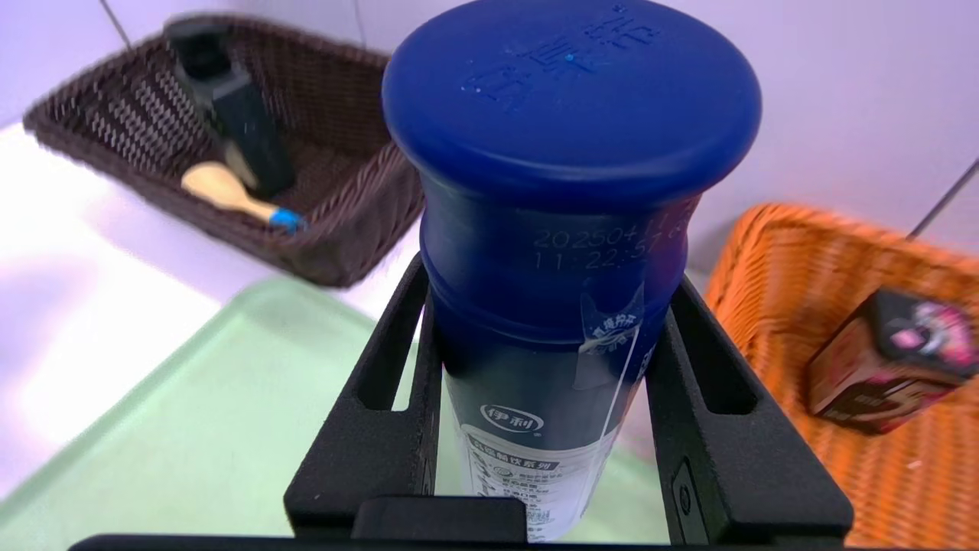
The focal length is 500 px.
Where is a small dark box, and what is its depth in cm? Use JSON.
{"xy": [899, 357], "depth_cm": 23.2}
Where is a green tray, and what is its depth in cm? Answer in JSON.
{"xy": [178, 467], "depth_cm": 29.5}
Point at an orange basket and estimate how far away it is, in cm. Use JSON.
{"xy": [807, 261], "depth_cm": 30.9}
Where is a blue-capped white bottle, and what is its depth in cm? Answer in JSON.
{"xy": [572, 105], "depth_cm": 6.2}
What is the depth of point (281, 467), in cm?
29.3
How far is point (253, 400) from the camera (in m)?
0.322
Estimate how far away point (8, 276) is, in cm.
40.2
